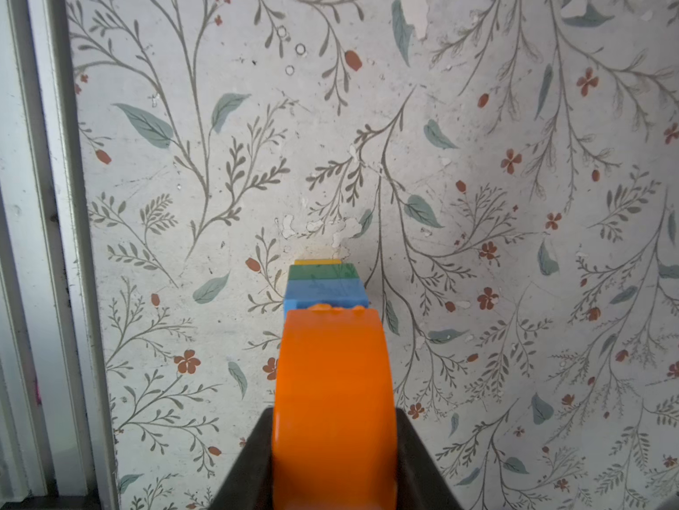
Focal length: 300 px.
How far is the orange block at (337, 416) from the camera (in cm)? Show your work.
Real span ≈ 3.2 cm
Endpoints: (273, 416), (394, 416)
Span in the image = 394 - 273 = 121 px
Depth = focal length × real span / span in the image = 300 × 3.2 / 121 = 7.9 cm
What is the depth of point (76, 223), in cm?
18.4
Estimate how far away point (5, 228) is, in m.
0.18
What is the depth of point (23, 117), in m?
0.17
